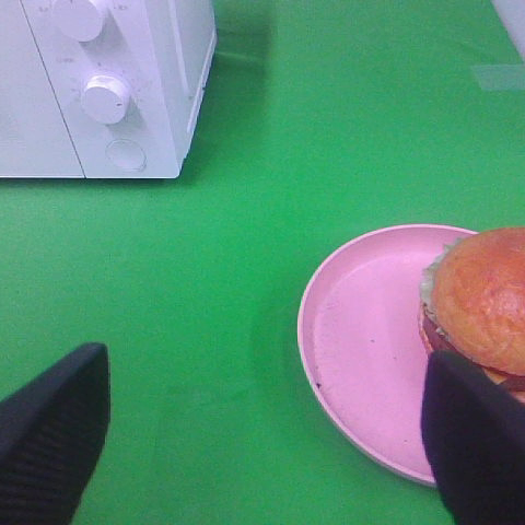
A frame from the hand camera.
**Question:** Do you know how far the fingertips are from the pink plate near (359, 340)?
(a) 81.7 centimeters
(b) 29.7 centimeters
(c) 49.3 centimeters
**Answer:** b

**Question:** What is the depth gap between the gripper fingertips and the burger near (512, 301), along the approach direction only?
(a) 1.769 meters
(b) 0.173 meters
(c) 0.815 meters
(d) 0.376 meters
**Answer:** b

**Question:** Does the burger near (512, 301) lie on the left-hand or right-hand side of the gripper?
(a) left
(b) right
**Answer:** b

